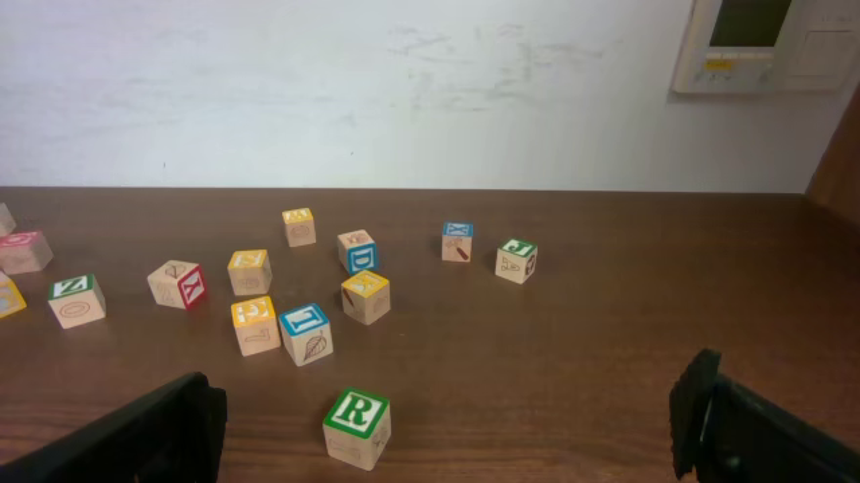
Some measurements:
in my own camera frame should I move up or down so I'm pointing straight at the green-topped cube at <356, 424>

Down

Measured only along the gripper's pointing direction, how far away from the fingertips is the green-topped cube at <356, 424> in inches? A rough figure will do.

Roughly 4 inches

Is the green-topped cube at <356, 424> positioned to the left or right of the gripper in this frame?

Left

